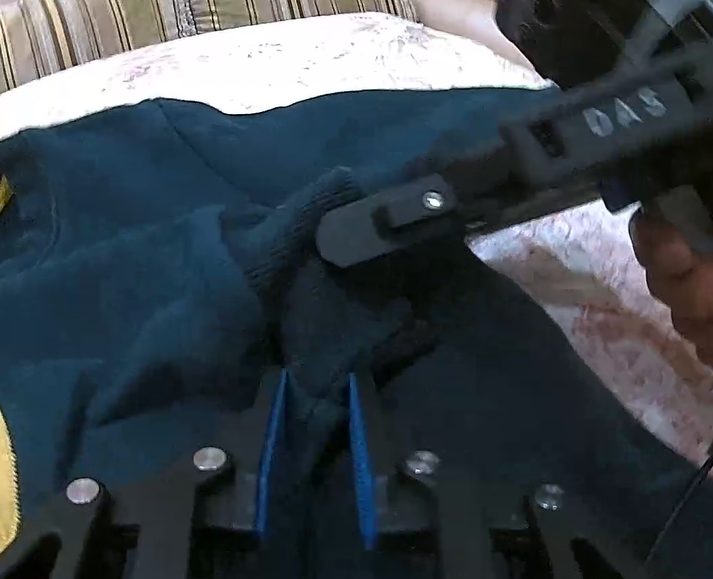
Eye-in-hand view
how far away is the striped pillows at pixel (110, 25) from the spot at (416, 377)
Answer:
60.6 cm
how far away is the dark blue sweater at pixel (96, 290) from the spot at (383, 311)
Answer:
9.6 cm
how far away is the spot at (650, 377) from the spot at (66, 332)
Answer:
23.7 cm
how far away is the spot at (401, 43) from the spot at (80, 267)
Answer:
39.0 cm
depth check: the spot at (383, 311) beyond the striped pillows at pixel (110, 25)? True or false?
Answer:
False
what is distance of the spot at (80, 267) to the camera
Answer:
12.7 cm
